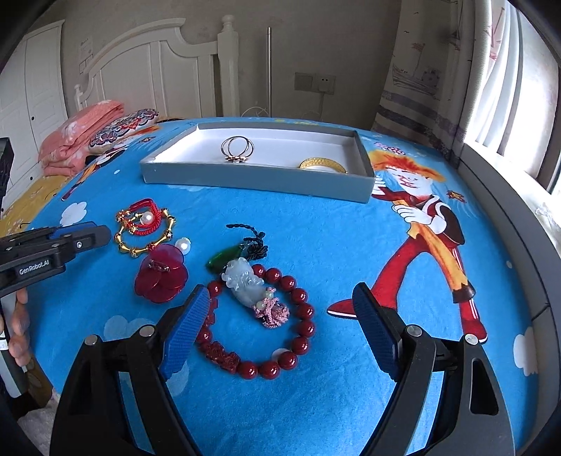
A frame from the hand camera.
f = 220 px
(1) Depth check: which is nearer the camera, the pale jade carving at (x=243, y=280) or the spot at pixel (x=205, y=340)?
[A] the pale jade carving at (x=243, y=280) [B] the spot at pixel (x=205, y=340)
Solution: B
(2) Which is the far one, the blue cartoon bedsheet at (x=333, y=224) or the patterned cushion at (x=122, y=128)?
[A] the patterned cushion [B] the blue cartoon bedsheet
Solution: A
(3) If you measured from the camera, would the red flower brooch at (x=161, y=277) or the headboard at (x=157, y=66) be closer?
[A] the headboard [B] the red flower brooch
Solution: B
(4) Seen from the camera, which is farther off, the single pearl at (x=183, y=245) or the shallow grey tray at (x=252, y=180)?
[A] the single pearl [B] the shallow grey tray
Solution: B
